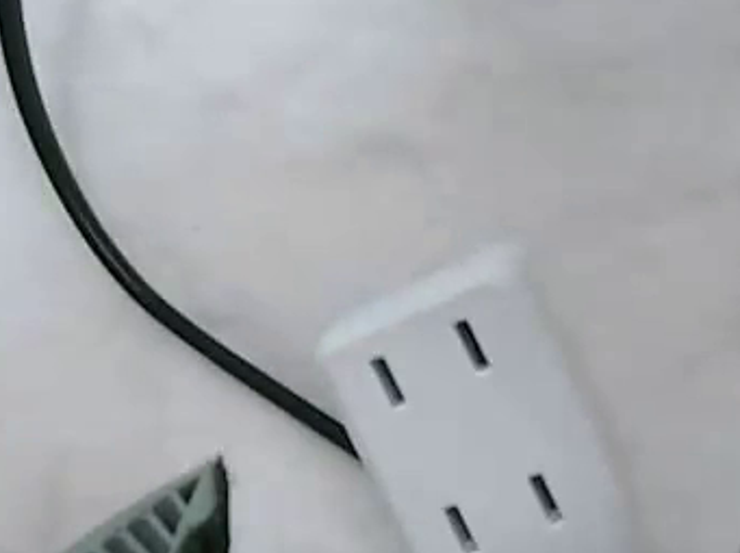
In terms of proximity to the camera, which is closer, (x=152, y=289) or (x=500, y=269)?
(x=500, y=269)

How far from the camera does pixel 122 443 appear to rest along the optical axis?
0.157 meters

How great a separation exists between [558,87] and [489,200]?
0.059 ft

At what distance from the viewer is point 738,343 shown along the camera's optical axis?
0.460 feet

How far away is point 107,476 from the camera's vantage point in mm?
158

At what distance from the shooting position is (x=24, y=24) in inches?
5.98

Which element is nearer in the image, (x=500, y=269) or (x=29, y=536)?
(x=500, y=269)

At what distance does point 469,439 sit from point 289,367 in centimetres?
3.3

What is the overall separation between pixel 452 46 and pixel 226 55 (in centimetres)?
3.3

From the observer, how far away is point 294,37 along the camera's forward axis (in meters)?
0.145

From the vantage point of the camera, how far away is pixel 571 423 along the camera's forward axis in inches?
5.04

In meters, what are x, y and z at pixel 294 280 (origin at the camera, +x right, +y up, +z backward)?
(-0.012, -0.001, -0.149)

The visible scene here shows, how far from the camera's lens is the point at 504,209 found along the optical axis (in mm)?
143

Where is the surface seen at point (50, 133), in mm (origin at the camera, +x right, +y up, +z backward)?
(-51, 23, -153)

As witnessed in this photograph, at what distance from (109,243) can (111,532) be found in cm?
5.9

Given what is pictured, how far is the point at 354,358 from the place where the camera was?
0.133 metres

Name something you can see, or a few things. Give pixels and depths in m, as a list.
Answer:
- outlet socket [478, 436]: 0.130 m
